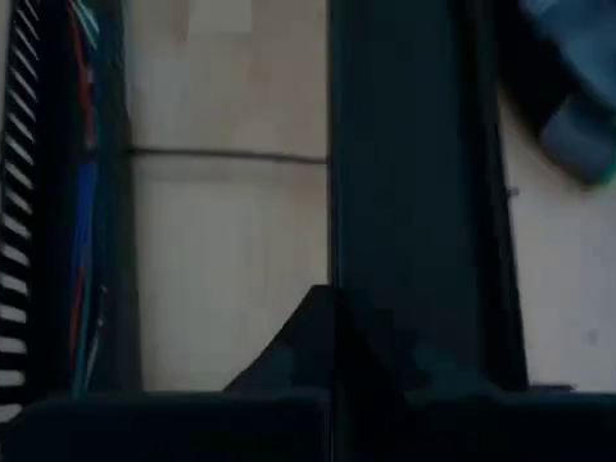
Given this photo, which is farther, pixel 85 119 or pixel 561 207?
pixel 561 207

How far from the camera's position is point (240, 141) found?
277 millimetres

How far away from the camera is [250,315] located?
0.238m

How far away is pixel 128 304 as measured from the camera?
0.225 m

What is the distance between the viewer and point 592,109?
10.99 inches

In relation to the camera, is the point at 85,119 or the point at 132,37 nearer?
the point at 85,119

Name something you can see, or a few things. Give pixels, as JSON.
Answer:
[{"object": "cables", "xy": [85, 193]}, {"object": "black strip", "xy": [408, 193]}]

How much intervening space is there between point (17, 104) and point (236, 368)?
204 millimetres

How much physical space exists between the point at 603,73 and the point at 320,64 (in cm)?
19.0

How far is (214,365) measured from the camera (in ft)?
0.738

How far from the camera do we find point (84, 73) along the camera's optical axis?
25.7 cm

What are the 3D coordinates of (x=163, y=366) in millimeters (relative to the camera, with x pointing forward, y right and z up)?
(220, -77, -73)

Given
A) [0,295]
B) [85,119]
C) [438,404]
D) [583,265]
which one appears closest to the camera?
[438,404]

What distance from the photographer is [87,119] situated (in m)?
0.249

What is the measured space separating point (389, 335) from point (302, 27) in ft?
0.992

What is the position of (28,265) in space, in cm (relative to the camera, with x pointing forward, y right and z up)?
(21.7, -15.0, -1.8)

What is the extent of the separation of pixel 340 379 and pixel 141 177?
0.683ft

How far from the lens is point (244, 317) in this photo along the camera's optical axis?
23.7 cm
